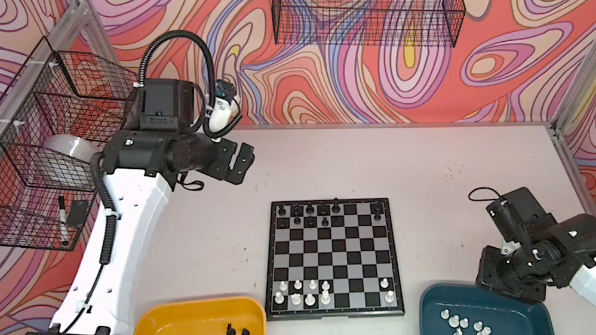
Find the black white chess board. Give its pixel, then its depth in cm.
(328, 258), 95.6 cm
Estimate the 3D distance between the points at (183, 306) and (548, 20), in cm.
103.4
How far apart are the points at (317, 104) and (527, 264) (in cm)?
76.4
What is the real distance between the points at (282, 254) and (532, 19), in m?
0.810
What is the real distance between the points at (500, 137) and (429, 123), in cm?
21.6
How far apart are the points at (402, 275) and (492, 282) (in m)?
0.281
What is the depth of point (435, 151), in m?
1.204
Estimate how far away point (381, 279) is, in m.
0.917
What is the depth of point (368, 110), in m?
1.251
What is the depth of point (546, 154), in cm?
119.5
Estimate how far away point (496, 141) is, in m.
1.280
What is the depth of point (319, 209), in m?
1.033
